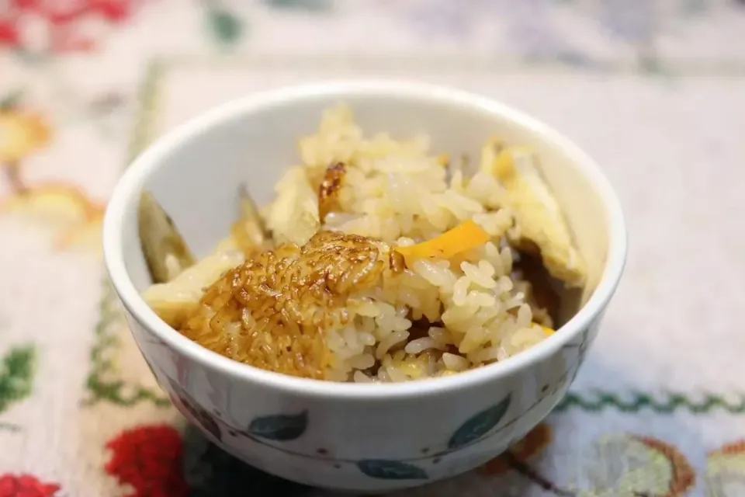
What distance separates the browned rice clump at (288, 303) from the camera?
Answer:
0.235 meters
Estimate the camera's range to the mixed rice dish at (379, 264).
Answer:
0.236 meters
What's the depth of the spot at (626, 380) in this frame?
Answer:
0.287 meters
